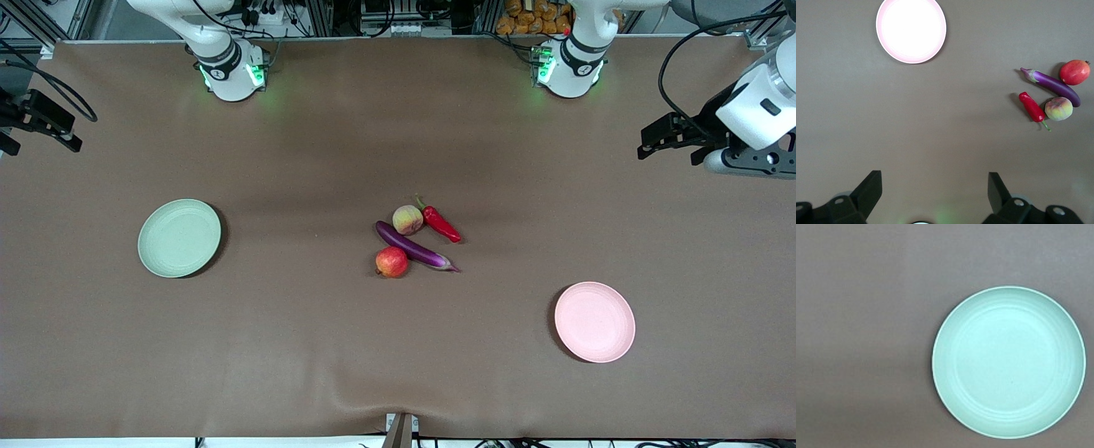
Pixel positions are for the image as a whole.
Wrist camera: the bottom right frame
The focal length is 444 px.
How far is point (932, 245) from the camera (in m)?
0.667
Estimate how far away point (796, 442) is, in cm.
68.3
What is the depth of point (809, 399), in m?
0.680
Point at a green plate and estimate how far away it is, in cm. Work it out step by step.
Position in the image: (1008, 362)
Edges: (931, 362), (1086, 362)
Size in the image = 1086 - 931 = 155 px
True size ≈ 22.9 cm
Distance = focal length * true size / size in the image = 444 * 22.9 / 155 = 65.6 cm
